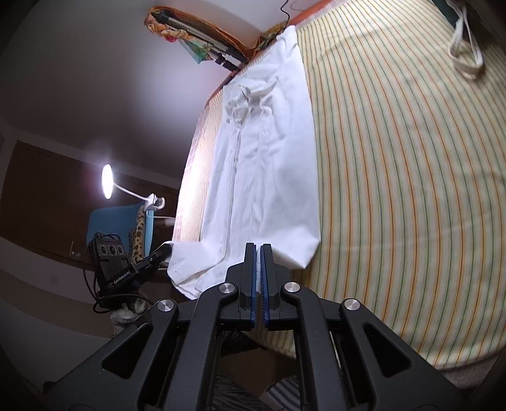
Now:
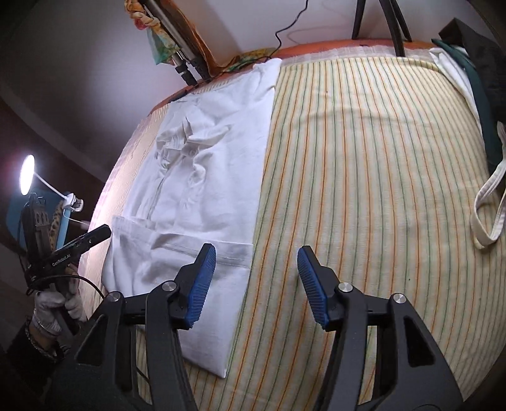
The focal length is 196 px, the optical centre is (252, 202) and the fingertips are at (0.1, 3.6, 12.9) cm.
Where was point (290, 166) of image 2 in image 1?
[325, 81]
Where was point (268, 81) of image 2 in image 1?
[291, 42]
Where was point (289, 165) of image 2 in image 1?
[324, 81]
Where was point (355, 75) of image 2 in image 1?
[347, 15]
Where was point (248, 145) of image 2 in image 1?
[293, 81]
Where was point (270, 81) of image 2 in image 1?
[292, 42]
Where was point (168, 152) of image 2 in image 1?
[238, 112]
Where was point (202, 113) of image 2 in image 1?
[253, 79]
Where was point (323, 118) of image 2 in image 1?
[335, 48]
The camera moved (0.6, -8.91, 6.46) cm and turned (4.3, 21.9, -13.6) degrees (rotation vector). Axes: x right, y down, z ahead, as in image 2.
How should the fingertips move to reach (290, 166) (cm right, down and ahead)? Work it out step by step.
Same point in image 1: (325, 81)
Lens distortion: too large to triangulate
Depth ~ 16.7 cm
Right of the camera = (x - centre x) * depth / focal length = (290 - 252) * 16.7 / 196 = 3.2 cm
Down from the camera = (y - centre y) * depth / focal length = (166 - 202) * 16.7 / 196 = -3.1 cm
From the fingertips = (right, down, depth) - fingertips = (3.2, -3.1, 16.7) - (0.1, 3.6, 12.9) = (3.1, -6.7, 3.8) cm
If I closed now, would that point be between the fingertips? no
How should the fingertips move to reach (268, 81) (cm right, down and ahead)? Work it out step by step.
Same point in image 1: (291, 42)
Lens distortion: too large to triangulate
Depth ~ 24.4 cm
Right of the camera ~ 2.3 cm
Down from the camera ~ -17.6 cm
From the fingertips = (right, down, depth) - fingertips = (2.3, -17.6, 24.4) - (0.1, 3.6, 12.9) = (2.2, -21.2, 11.5) cm
If I closed now, would that point be between the fingertips? no
